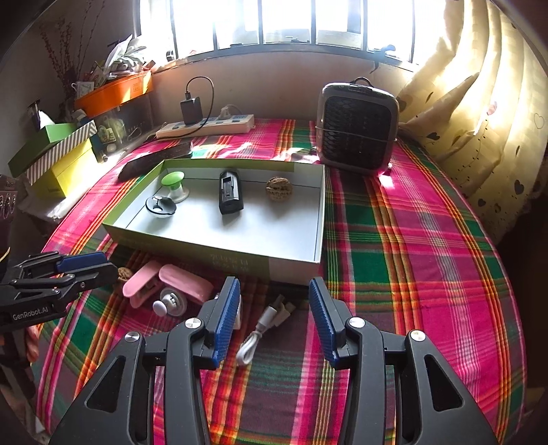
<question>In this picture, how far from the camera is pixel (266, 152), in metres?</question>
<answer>0.355 metres</answer>
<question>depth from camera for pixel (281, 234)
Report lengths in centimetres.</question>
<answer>21.6 centimetres</answer>
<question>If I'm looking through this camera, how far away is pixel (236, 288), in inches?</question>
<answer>4.3 inches</answer>
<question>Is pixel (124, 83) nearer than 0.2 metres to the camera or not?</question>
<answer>no</answer>
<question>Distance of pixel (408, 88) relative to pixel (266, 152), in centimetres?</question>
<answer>40.1 centimetres</answer>
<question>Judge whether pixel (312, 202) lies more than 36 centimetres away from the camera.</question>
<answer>no</answer>
